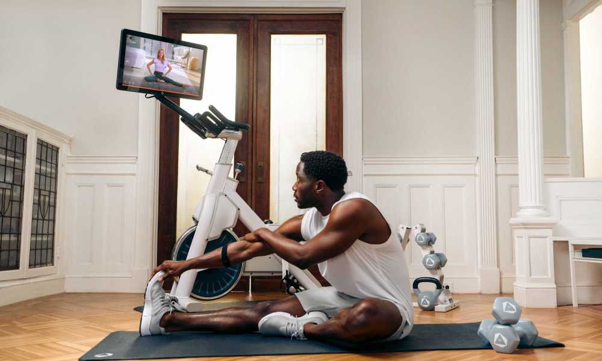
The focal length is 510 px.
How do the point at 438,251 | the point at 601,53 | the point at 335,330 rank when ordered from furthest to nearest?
the point at 601,53 → the point at 438,251 → the point at 335,330

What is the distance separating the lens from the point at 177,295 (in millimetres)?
2908

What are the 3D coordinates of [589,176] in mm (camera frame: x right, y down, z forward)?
(3177, -43, 5594)

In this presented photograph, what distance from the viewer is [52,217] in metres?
4.28

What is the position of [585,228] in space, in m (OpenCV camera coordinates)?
(2.06, 0.35, 3.68)

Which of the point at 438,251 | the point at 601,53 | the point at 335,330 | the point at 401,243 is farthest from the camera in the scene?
the point at 601,53

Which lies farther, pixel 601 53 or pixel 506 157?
pixel 601 53

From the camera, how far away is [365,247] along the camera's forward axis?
7.00 ft

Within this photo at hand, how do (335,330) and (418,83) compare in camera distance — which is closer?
(335,330)

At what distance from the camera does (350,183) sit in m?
4.57

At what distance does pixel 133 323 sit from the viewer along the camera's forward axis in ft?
9.12

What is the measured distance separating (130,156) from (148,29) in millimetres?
1180

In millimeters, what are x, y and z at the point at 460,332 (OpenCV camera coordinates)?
(789, 753, 2512)

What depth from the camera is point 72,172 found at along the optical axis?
451cm

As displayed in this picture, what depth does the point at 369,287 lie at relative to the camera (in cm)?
214

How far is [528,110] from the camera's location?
3.75 m

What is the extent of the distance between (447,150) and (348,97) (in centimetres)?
102

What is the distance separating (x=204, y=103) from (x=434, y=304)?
2.77 meters

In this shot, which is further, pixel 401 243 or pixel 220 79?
pixel 220 79

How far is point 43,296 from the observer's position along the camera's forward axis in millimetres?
4012

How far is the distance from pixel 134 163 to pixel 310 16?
6.98 feet

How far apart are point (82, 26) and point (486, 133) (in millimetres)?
3820

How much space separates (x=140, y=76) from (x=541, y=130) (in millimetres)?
2846
